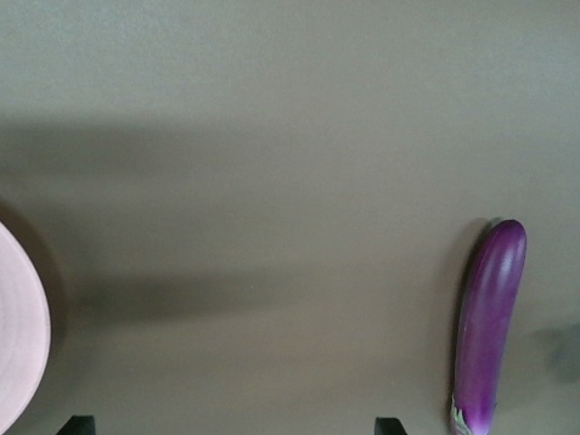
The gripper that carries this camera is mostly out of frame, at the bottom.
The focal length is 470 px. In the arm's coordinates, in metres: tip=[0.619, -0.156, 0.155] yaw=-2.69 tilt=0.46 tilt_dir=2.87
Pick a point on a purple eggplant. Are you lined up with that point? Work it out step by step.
Purple eggplant: at (499, 256)
Spot straight below the gripper: (162, 258)
Gap right in the image ≈ 0.256 m
Gap up in the image ≈ -0.029 m
Image right, in the arm's axes = (cos(yaw), sin(yaw)) = (cos(-2.69), sin(-2.69)) = (-0.900, -0.436)
Image up, in the arm's axes = (-sin(yaw), cos(yaw)) = (0.436, -0.900)
Move = gap right × image right + gap up × image up = 0.256 × (-0.900, -0.436) + (-0.029) × (0.436, -0.900) = (-0.243, -0.086) m
Target = tip + move = (0.619, -0.156) + (-0.243, -0.086) = (0.376, -0.242) m
Length of the move = √((-0.243)² + (-0.086)²) = 0.258 m
Lined up (within 0.02 m)? 0.258 ≥ 0.02, so no
